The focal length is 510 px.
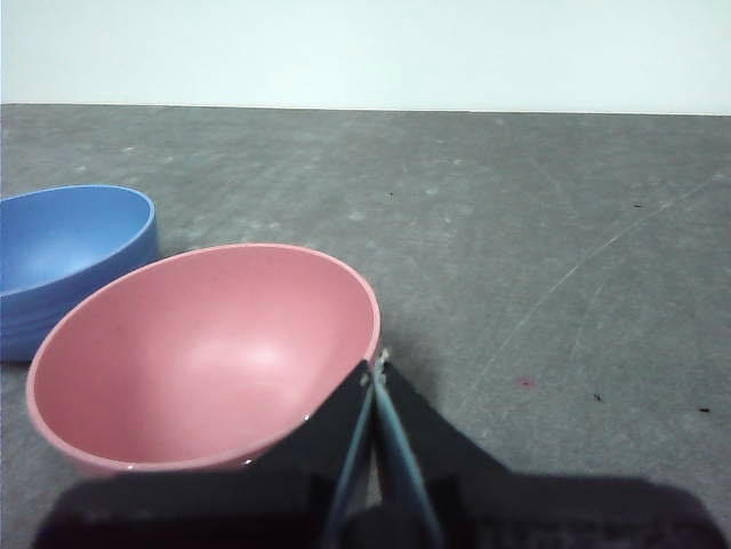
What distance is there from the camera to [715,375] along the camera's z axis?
293mm

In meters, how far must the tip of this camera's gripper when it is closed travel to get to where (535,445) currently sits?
0.162

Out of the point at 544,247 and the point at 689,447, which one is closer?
the point at 689,447

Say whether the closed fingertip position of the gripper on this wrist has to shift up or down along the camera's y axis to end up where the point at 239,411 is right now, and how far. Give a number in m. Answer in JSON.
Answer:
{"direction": "down", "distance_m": 0.046}

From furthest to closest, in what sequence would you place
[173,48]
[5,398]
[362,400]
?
[173,48] → [5,398] → [362,400]

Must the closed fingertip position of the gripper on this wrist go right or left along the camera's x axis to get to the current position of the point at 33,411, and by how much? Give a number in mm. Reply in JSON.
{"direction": "left", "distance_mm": 118}

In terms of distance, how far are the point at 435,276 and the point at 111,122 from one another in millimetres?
641

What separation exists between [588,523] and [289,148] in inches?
25.37

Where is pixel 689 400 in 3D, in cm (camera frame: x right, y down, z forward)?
(17.0, 6.9, 27.9)

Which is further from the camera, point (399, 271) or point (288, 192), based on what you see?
point (288, 192)

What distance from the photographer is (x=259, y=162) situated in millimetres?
618

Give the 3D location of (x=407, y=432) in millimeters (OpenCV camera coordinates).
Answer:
(6, 29, 92)

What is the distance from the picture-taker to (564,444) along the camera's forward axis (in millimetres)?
260

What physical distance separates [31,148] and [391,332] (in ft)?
2.106

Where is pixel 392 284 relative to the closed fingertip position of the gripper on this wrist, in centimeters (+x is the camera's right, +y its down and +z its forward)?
(1.3, -1.7, 25.3)

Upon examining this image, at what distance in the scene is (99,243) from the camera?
39.3 cm

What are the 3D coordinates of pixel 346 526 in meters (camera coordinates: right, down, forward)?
(-0.004, 0.035, 0.071)

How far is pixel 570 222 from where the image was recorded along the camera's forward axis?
451 mm

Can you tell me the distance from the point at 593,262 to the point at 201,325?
11.34 inches

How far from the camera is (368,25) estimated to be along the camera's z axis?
0.731 metres

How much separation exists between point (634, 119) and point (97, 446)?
0.707 m

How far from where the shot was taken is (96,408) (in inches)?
8.92

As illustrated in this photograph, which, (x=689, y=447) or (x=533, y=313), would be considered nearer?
(x=689, y=447)

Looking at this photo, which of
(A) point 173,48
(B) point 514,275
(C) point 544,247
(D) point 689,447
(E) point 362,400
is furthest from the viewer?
(A) point 173,48

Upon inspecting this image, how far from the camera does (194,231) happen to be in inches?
18.69

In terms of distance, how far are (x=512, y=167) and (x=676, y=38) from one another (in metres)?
0.309

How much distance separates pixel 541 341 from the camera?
12.77 inches
